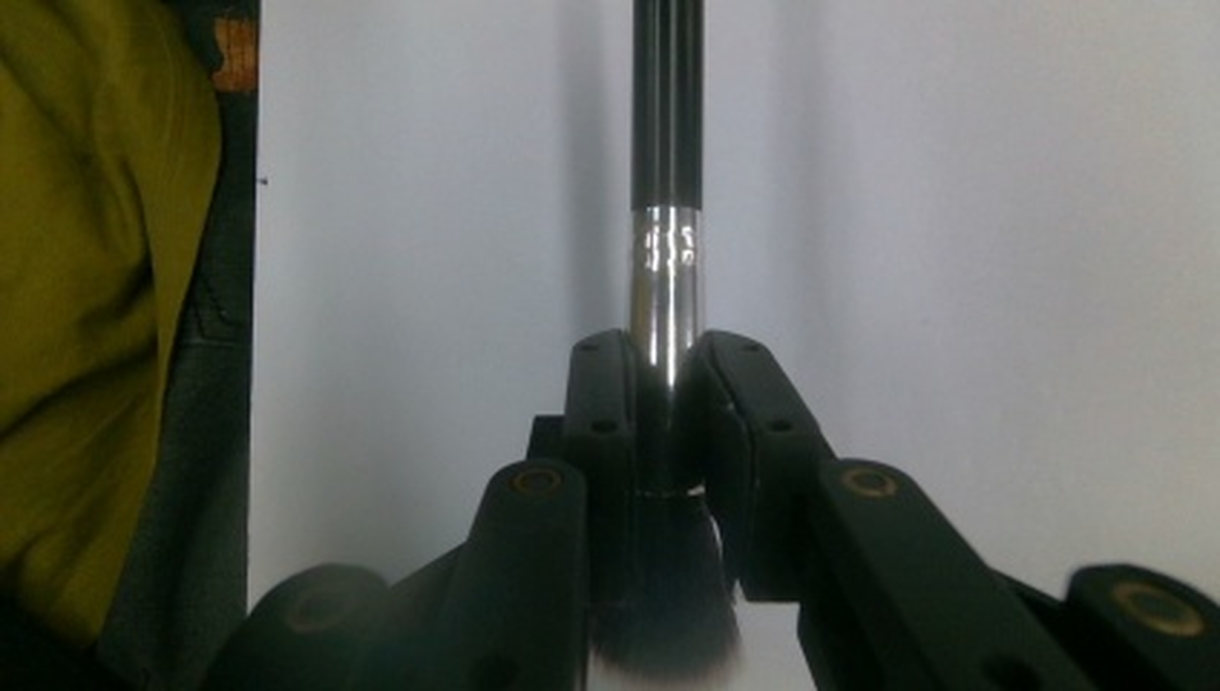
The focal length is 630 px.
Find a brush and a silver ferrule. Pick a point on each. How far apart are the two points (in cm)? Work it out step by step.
Brush: at (663, 634), depth ≈ 8.2 cm
Silver ferrule: at (666, 263), depth ≈ 8.6 cm
Offset in the image plane ≈ 4.9 cm
Depth offset = 8.6 − 8.2 = 0.4 cm
Total distance = √(offset in the image plane² + depth offset²) = √(4.9² + 0.4²) = 4.9 cm
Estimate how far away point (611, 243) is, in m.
0.169
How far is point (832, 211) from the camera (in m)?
0.167
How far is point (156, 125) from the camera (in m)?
0.250
